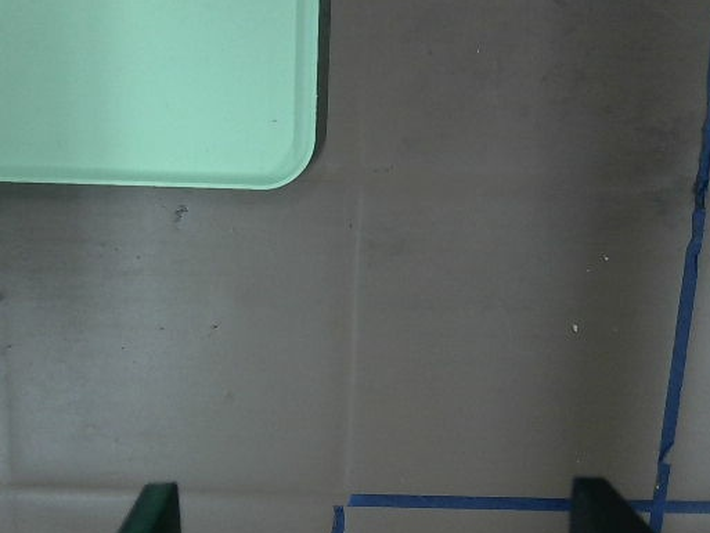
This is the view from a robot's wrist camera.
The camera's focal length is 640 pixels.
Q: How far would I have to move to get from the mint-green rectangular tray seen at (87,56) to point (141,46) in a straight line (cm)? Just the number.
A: 3.6
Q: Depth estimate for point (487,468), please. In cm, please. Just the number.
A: 47.5
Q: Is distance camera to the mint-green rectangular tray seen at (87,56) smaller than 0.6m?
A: yes
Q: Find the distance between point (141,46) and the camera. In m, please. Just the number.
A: 0.409
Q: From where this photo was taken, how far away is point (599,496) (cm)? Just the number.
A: 13.6
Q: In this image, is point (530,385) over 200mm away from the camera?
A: yes
